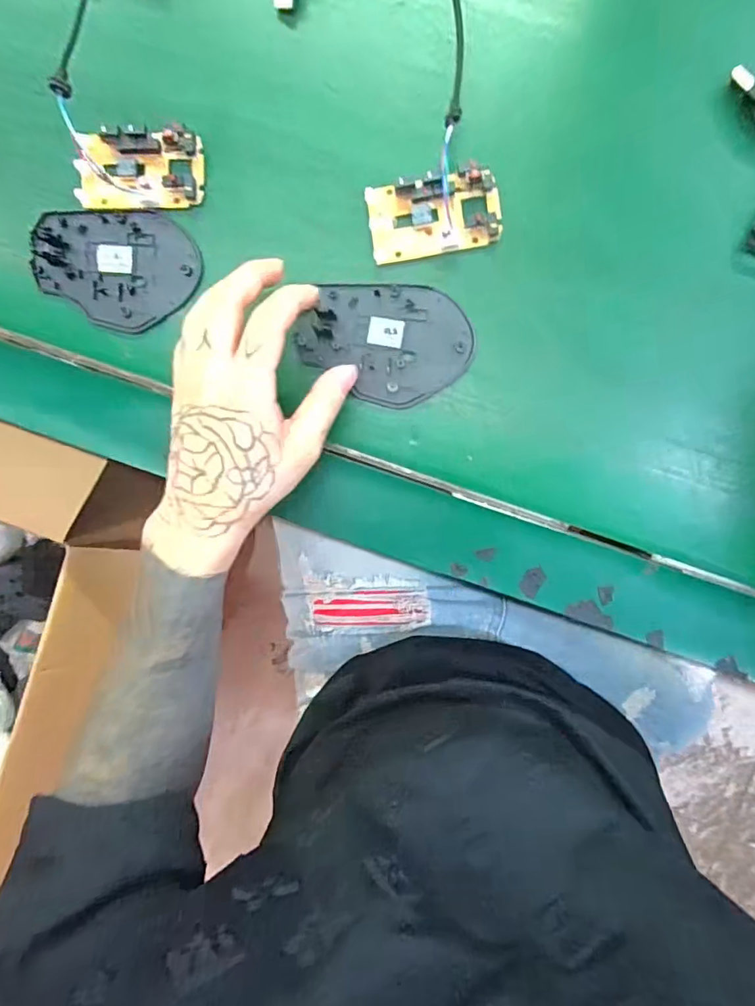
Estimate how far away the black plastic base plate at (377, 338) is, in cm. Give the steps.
Endpoints: (293, 347), (474, 347)
Real size ≈ 11.4 cm
Size in pixels = 474 − 293 = 181 px
Focal length ≈ 510 px
Depth = focal length × real size / size in pixels = 510 × 11.4 / 181 = 32.1 cm
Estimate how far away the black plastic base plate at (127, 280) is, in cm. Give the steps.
Endpoints: (31, 273), (203, 273)
Real size ≈ 11.1 cm
Size in pixels = 203 − 31 = 172 px
Depth = focal length × real size / size in pixels = 510 × 11.1 / 172 = 32.9 cm
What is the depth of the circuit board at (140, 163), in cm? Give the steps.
Endpoints: (74, 167), (205, 160)
Real size ≈ 8.2 cm
Size in pixels = √((205 − 74)² + (167 − 160)²) = 131 px
Depth = focal length × real size / size in pixels = 510 × 8.2 / 131 = 31.9 cm
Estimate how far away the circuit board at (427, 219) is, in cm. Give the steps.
Endpoints: (369, 228), (500, 202)
Real size ≈ 8.1 cm
Size in pixels = √((500 − 369)² + (228 − 202)²) = 134 px
Depth = focal length × real size / size in pixels = 510 × 8.1 / 134 = 30.8 cm
